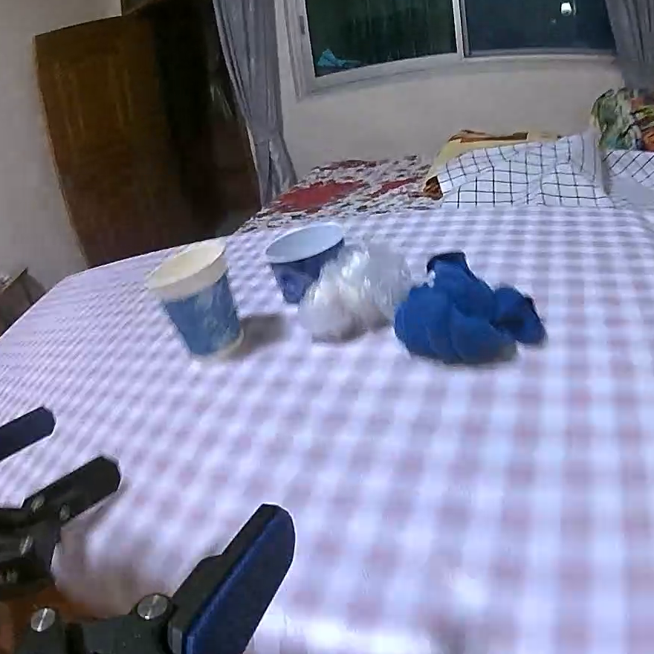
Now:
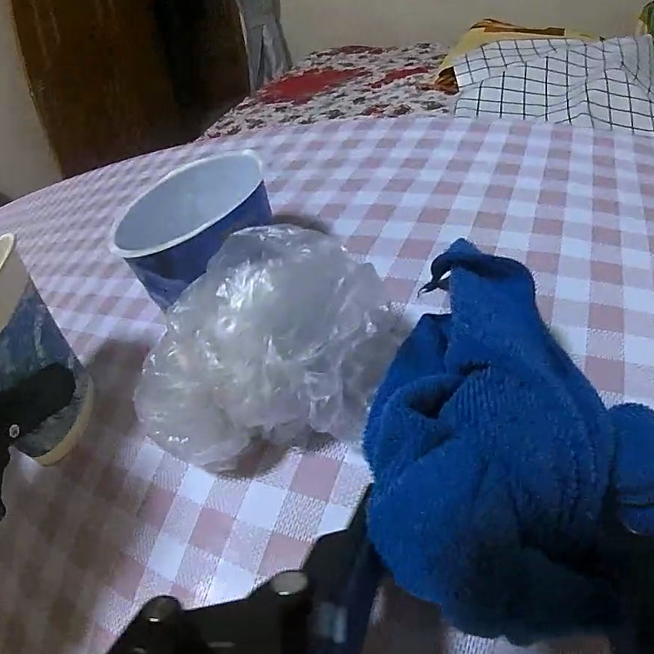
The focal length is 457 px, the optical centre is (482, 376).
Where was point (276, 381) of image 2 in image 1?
[367, 294]
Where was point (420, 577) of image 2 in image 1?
[423, 318]
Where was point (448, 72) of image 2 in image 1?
[433, 181]
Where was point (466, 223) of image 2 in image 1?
hidden
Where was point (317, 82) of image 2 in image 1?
[324, 194]
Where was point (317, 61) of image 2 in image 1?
[320, 175]
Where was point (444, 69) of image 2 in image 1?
[430, 178]
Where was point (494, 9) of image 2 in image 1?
[468, 118]
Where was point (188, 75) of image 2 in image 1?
[200, 185]
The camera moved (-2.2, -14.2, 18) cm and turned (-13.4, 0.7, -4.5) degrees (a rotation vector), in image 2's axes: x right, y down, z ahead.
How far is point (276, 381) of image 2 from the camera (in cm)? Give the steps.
Match in image 1: (367, 294)
Lens distortion: too large to triangulate
Depth by eye ≈ 12.0 cm
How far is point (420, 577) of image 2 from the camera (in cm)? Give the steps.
Match in image 1: (423, 318)
Lens distortion: too large to triangulate
Depth by eye ≈ 8.3 cm
